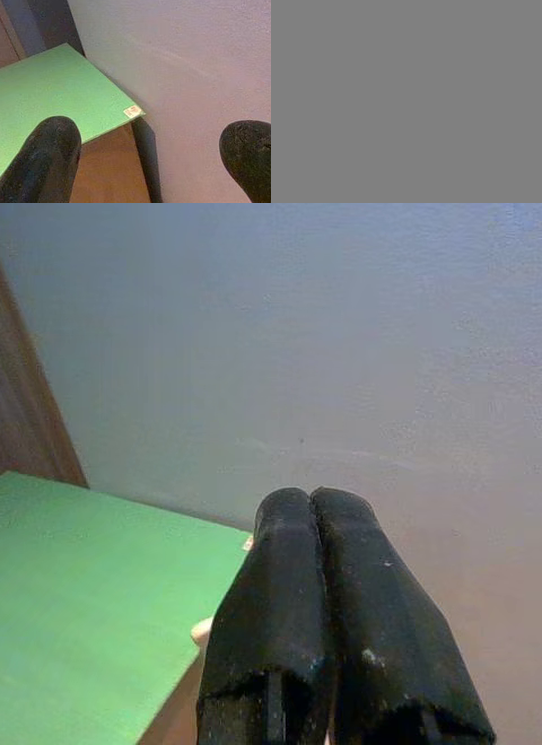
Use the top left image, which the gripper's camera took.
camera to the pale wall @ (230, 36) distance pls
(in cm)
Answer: I'd estimate 26.1 centimetres.
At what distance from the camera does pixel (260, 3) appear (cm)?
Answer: Roughly 22.0 centimetres.
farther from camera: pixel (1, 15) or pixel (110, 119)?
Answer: Pixel (1, 15) sits farther back.
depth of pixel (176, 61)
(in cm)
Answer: Roughly 36.1 centimetres.
